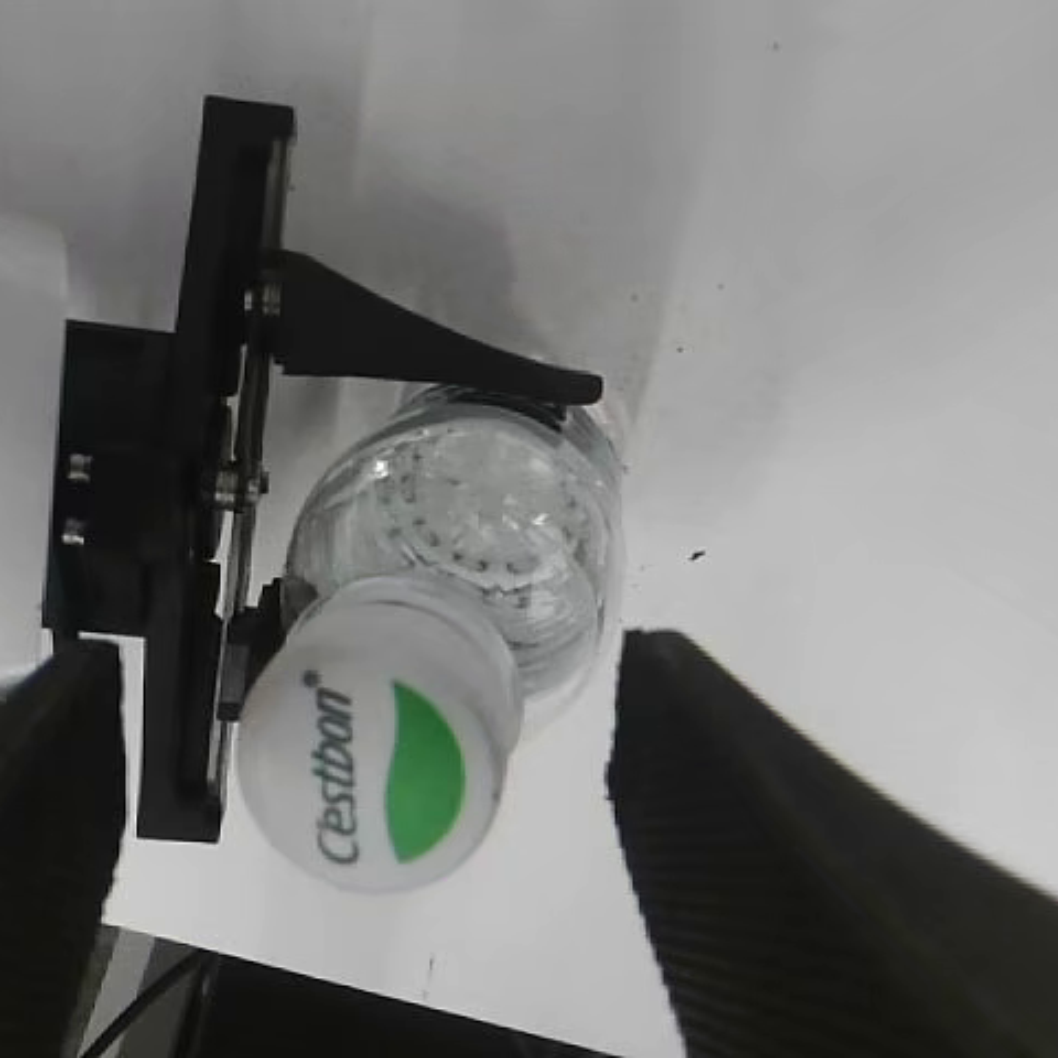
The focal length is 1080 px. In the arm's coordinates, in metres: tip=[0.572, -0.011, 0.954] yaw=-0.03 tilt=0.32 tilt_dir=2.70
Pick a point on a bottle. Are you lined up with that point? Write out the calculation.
Bottle: at (477, 541)
Where the gripper would land: (372, 715)
Offset right in the image ≈ 0.002 m
Offset up in the image ≈ 0.001 m
Image right, in the arm's axes = (cos(yaw), sin(yaw)) = (cos(-0.03), sin(-0.03)) = (1.000, -0.030)
Image up, in the arm's axes = (-sin(yaw), cos(yaw)) = (0.030, 1.000)
Move = offset right · image right + offset up · image up = 0.002 · (1.000, -0.030) + 0.001 · (0.030, 1.000) = (0.002, 0.001) m
New position = tip + move = (0.572, -0.011) + (0.002, 0.001) = (0.574, -0.010) m
Distance to move = √(0.002² + 0.001²) = 0.002 m
Lined up (within 0.02 m)? 0.002 < 0.02, so yes
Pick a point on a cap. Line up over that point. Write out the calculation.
Cap: at (380, 754)
Where the gripper would land: (372, 715)
Offset right in the image ≈ 0.002 m
Offset up in the image ≈ -0.001 m
Image right, in the arm's axes = (cos(yaw), sin(yaw)) = (cos(-0.03), sin(-0.03)) = (1.000, -0.030)
Image up, in the arm's axes = (-sin(yaw), cos(yaw)) = (0.030, 1.000)
Move = offset right · image right + offset up · image up = 0.002 · (1.000, -0.030) + (-0.001) · (0.030, 1.000) = (0.002, -0.001) m
New position = tip + move = (0.572, -0.011) + (0.002, -0.001) = (0.574, -0.012) m
Distance to move = √(0.002² + (-0.001)²) = 0.002 m
Lined up already (within 0.02 m)? 0.002 < 0.02, so yes
